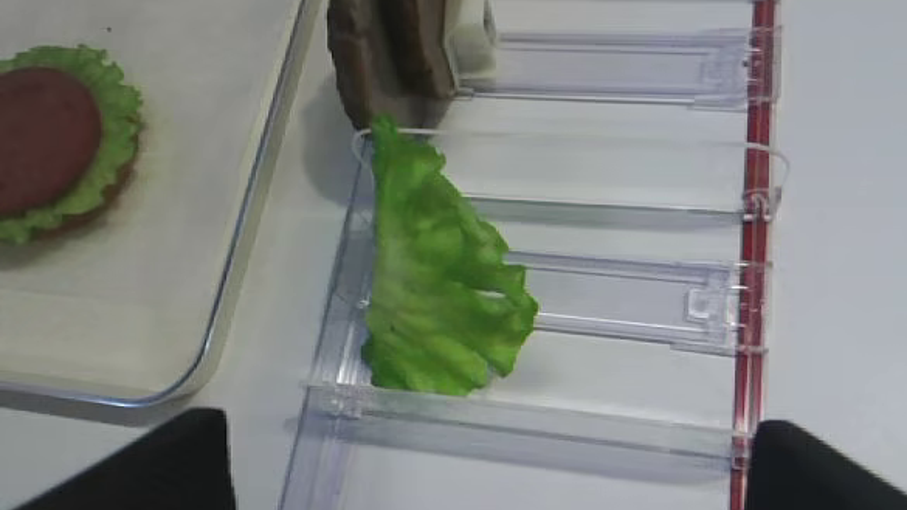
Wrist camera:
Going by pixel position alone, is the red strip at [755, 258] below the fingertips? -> No
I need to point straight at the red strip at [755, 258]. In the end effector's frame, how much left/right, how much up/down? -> 110 mm to the right, 34 mm down
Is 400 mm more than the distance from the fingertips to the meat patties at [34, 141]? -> Yes
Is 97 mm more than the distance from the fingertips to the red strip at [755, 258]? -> No
